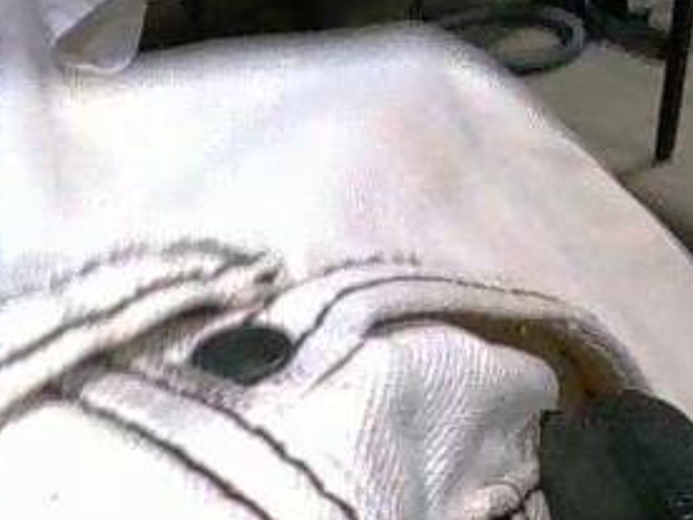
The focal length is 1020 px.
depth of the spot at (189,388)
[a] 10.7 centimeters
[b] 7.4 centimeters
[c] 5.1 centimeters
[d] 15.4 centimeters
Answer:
b
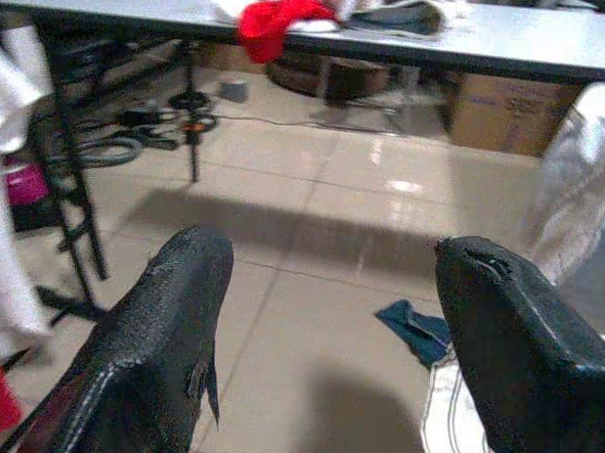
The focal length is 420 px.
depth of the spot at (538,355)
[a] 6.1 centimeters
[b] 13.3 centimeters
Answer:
a
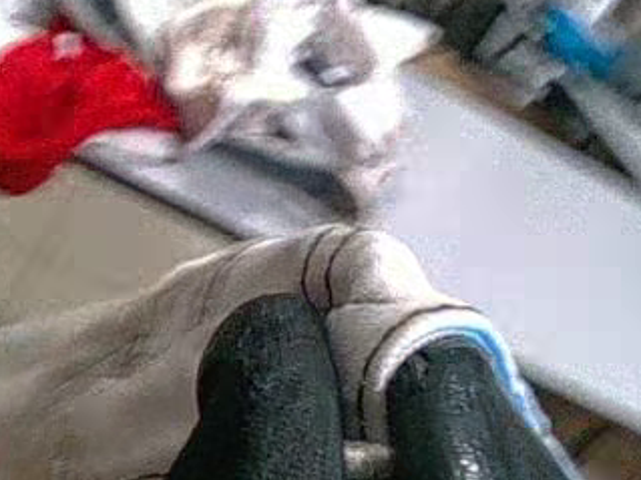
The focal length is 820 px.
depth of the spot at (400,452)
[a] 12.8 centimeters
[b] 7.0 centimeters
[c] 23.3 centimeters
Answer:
b
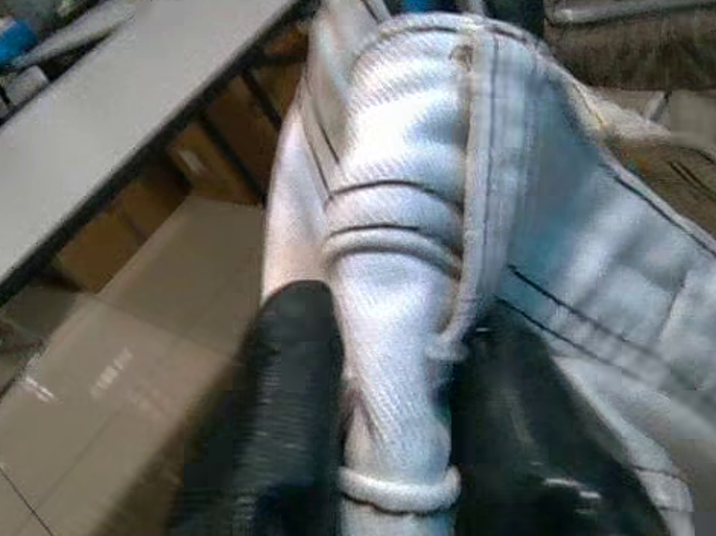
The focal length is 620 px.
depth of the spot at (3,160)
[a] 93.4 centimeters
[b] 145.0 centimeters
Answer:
a
